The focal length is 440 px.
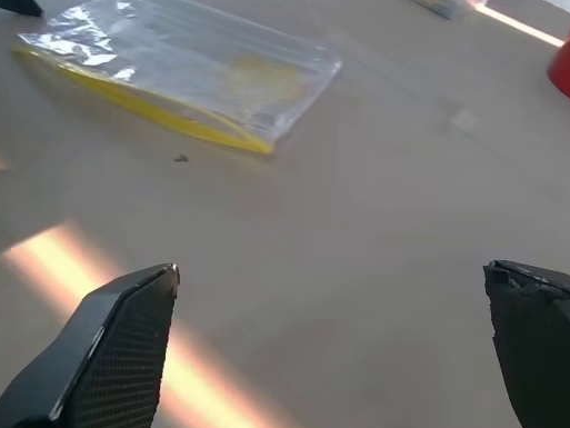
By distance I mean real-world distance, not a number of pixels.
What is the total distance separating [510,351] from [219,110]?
0.276m

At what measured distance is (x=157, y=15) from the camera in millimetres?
402

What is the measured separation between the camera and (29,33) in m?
0.352

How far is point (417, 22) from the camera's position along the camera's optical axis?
49.4cm

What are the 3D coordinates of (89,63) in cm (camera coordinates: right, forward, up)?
(-14.9, 33.6, 11.4)

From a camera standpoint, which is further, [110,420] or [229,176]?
[229,176]

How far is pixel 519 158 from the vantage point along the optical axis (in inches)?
13.75

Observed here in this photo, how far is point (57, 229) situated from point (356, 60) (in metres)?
0.296

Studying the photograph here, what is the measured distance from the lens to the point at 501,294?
90 millimetres

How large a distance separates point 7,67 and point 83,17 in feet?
0.299

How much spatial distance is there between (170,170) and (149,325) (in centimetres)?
20.8

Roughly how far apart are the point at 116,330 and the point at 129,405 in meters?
0.013

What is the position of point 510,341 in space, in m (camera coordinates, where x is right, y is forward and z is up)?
(0.045, 0.087, -0.026)

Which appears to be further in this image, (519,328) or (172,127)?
(172,127)

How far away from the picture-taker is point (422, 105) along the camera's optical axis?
37.8 centimetres

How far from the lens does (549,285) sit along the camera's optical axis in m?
0.076

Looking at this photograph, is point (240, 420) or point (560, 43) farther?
point (560, 43)

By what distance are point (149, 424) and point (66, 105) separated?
0.281m

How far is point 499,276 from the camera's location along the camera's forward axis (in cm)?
9.4

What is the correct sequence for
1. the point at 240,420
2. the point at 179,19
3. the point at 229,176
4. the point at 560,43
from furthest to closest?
the point at 560,43, the point at 179,19, the point at 229,176, the point at 240,420

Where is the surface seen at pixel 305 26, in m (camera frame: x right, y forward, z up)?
(0.020, 0.437, 0.185)

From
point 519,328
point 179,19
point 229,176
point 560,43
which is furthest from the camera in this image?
point 560,43

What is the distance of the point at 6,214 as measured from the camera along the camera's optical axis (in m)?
0.240
